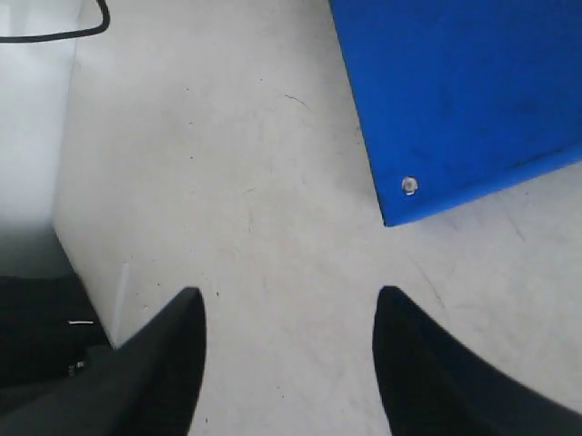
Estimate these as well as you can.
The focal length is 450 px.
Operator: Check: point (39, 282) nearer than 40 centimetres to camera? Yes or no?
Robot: no
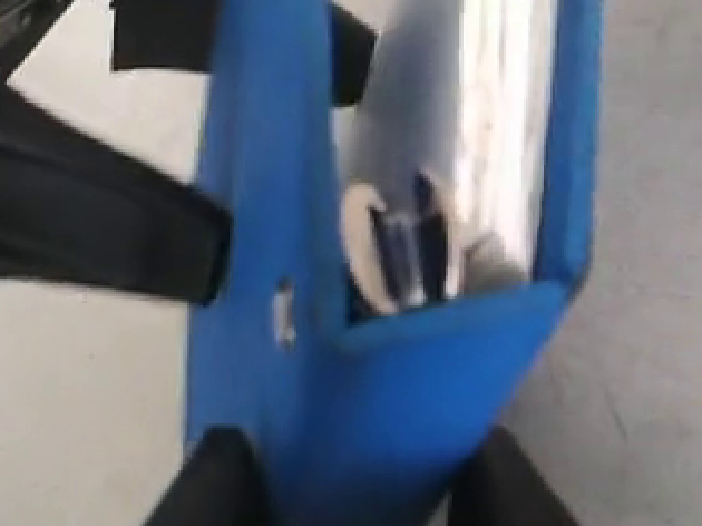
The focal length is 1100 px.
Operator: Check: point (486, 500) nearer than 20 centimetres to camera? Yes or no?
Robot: yes
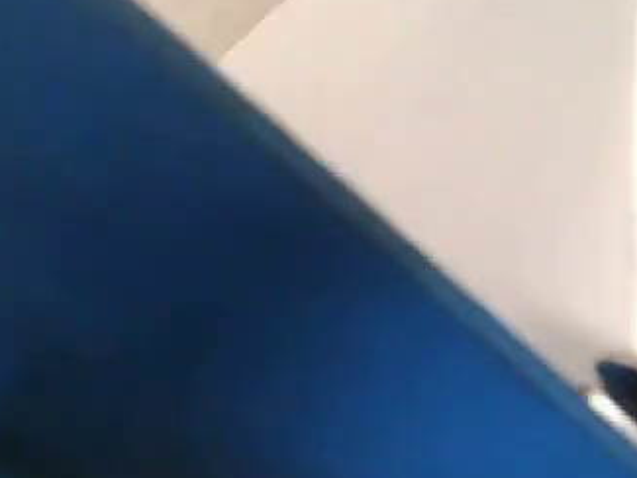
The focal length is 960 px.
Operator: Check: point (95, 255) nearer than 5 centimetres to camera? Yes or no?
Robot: no
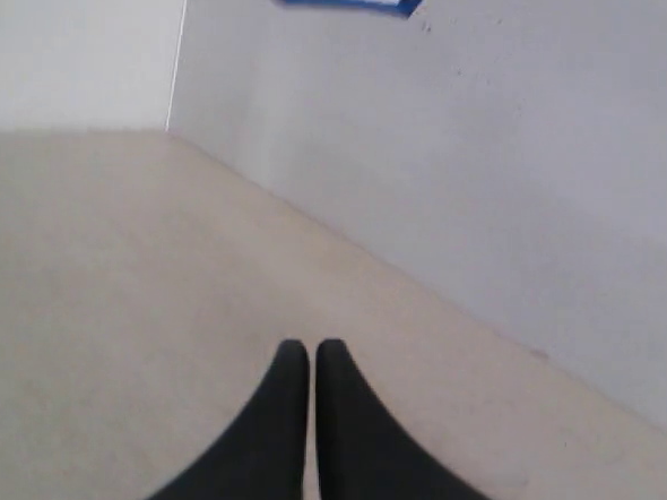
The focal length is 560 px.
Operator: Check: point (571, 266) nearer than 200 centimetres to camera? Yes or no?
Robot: yes
